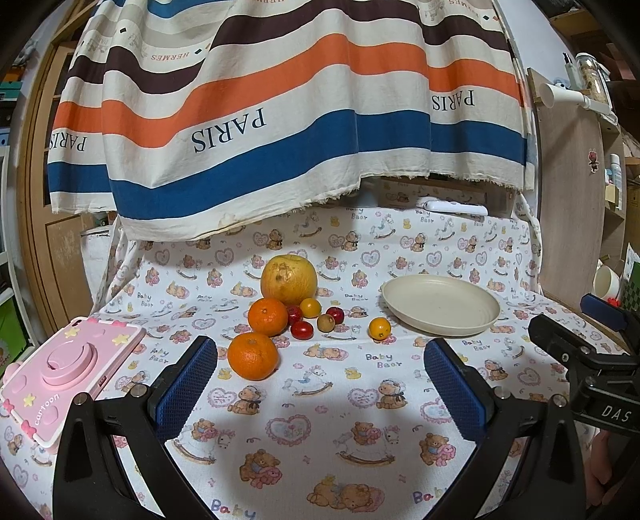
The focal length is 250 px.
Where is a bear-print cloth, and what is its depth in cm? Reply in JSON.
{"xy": [350, 427], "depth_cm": 16.8}
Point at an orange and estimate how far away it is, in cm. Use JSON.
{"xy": [252, 354], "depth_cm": 20.9}
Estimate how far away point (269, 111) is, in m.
0.315
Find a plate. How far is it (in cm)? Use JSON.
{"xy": [441, 306], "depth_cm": 35.7}
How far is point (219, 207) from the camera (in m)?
0.341
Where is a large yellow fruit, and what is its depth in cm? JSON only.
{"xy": [290, 279], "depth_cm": 34.4}
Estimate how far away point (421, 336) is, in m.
0.291
